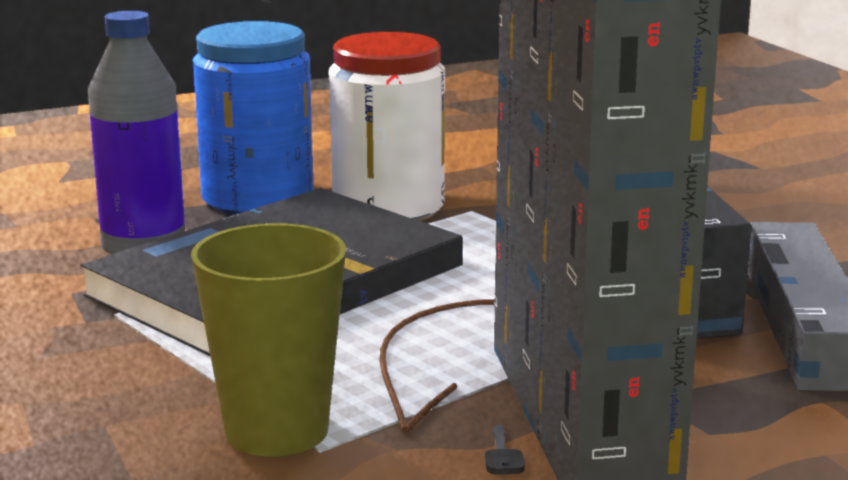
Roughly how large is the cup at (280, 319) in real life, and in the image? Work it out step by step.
Real size ≈ 12.6 cm
Edges: (263, 224), (305, 450)
Size in the image = √((305 - 263)² + (450 - 224)²) = 230 px
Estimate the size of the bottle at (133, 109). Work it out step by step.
Real size ≈ 16.5 cm
Edges: (125, 11), (144, 243)
Size in the image = √((144 - 125)² + (243 - 11)²) = 233 px
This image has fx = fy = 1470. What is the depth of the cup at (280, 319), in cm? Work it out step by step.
Distance = focal length × real size / size in the image = 1470 × 12.6 / 230 = 80.5 cm
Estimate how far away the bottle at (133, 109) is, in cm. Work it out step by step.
Distance = focal length × real size / size in the image = 1470 × 16.5 / 233 = 104.1 cm
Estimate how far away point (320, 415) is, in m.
0.792
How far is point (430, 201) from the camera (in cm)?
112.1
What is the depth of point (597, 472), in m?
0.723
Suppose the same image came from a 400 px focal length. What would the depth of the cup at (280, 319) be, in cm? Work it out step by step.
Distance = focal length × real size / size in the image = 400 × 12.6 / 230 = 21.9 cm
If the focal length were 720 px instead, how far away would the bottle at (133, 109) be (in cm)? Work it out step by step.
Distance = focal length × real size / size in the image = 720 × 16.5 / 233 = 51.0 cm
